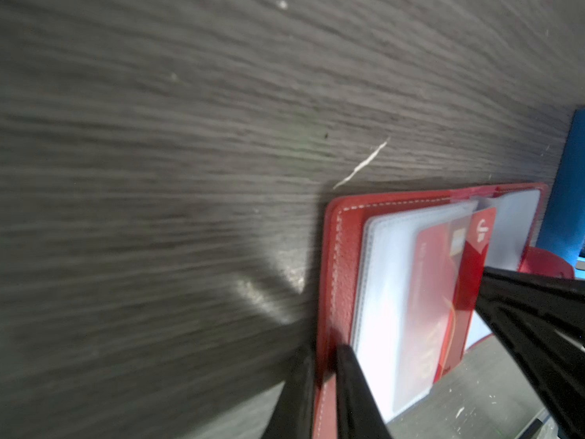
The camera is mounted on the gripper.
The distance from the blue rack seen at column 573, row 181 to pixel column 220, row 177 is 217 mm.
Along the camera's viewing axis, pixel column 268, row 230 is 74 mm out.
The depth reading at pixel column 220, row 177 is 63 mm.
